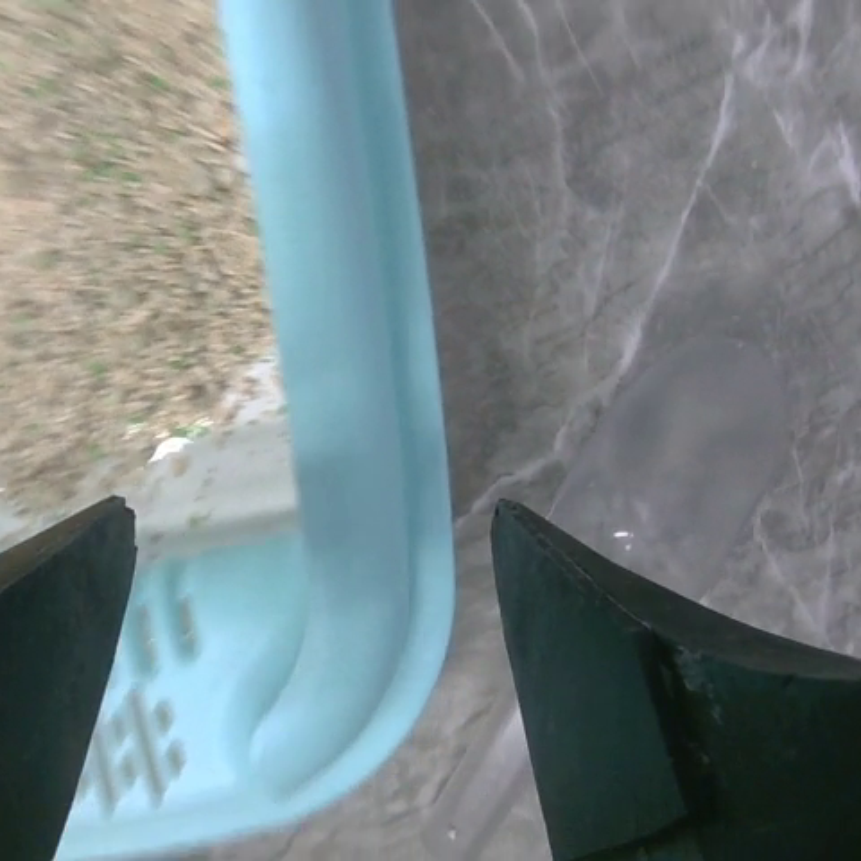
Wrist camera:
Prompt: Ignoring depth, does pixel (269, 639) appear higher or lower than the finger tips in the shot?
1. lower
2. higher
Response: 1. lower

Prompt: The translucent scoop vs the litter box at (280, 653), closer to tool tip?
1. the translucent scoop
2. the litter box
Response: 2. the litter box

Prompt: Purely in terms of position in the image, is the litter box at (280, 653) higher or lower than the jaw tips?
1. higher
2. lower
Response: 2. lower

